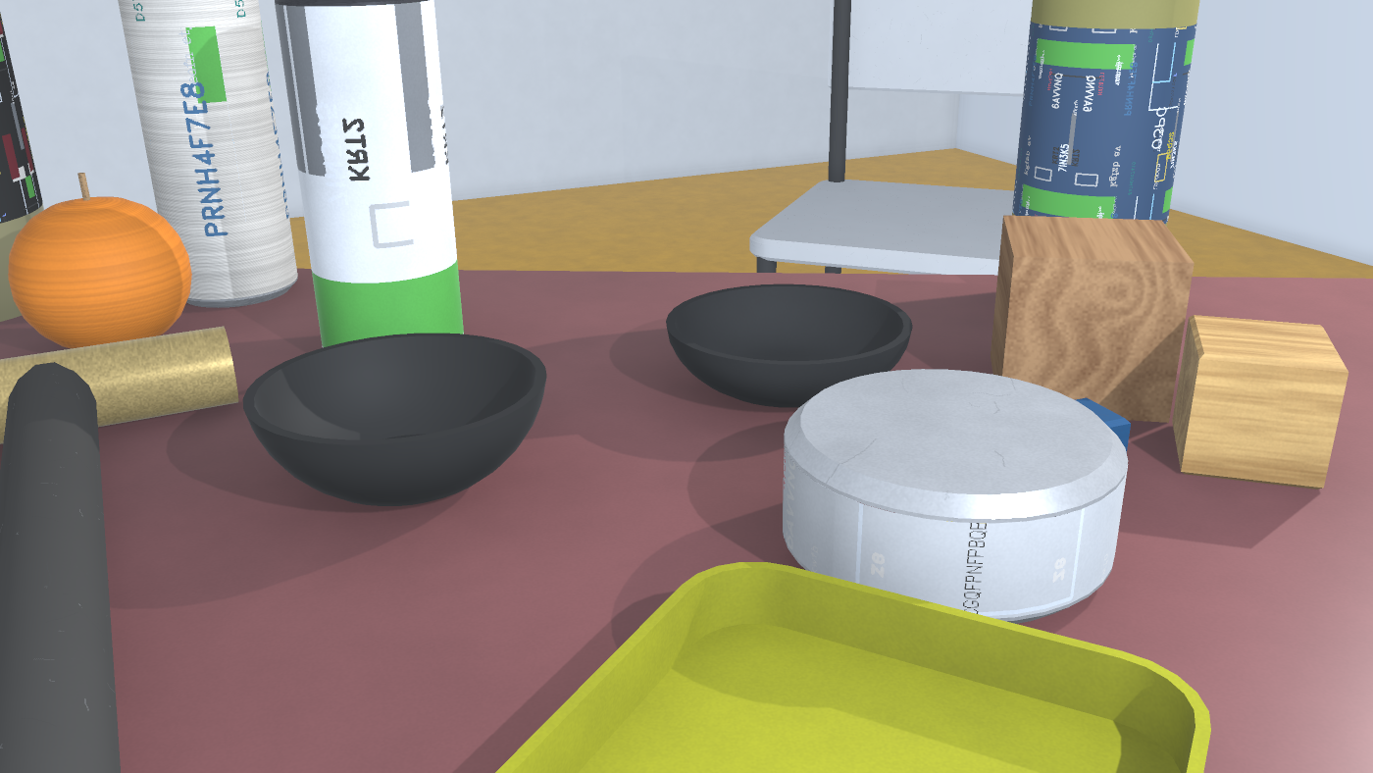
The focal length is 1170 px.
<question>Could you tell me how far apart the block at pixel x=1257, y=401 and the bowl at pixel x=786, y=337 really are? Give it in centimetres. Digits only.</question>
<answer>16.6</answer>
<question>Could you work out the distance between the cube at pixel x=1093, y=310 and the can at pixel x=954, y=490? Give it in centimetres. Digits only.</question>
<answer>13.7</answer>
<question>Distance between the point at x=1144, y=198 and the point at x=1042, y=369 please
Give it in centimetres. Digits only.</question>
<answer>10.7</answer>
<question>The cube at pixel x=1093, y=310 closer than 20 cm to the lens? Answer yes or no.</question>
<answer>no</answer>
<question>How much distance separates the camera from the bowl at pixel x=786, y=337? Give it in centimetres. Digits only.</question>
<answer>43.7</answer>
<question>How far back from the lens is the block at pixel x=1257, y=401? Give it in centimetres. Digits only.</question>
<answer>33.1</answer>
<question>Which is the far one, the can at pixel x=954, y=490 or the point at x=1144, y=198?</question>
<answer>point at x=1144, y=198</answer>
